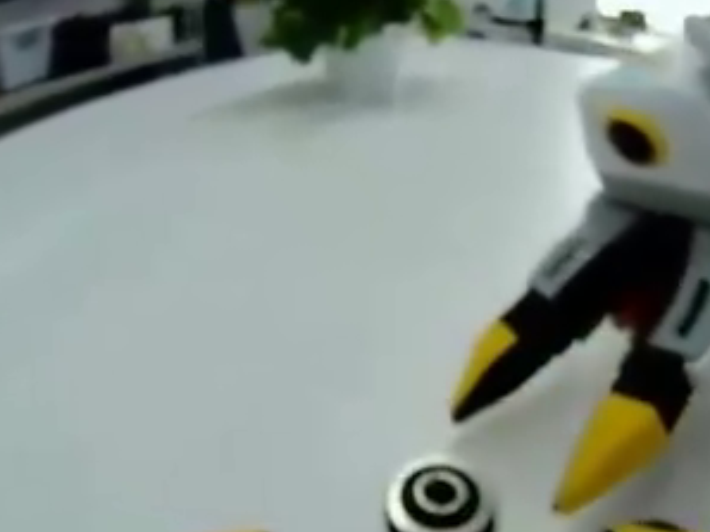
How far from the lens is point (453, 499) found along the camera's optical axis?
174 millimetres

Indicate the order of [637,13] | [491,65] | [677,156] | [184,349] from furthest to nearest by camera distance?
[637,13]
[491,65]
[184,349]
[677,156]

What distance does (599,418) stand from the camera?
16.0 cm

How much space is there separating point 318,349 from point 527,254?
18.2 centimetres

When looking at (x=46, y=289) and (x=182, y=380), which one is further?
(x=46, y=289)

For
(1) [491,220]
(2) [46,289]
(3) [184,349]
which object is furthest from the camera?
(1) [491,220]

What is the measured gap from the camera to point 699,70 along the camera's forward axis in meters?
0.143

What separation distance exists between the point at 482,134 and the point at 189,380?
1.663ft

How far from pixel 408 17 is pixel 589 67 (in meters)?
0.881

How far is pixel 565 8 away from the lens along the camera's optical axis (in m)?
4.320

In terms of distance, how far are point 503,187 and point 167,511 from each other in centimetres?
41.1

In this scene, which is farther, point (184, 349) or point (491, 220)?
point (491, 220)

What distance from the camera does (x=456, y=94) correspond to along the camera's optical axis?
840 millimetres

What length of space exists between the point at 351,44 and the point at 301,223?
0.438m

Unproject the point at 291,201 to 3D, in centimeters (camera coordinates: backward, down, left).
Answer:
(-45.4, -5.8, 5.8)

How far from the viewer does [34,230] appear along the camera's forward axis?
432mm

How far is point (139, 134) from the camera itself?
2.250 feet

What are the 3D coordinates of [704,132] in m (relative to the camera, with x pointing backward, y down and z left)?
(-0.144, -0.050, -0.121)

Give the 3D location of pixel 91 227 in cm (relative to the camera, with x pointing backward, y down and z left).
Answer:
(-42.6, -3.8, 24.7)

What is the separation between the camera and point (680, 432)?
8.24 inches

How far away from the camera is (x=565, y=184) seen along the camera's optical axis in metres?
0.488

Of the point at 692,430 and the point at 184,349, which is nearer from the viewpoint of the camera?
the point at 692,430

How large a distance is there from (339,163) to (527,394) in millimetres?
358
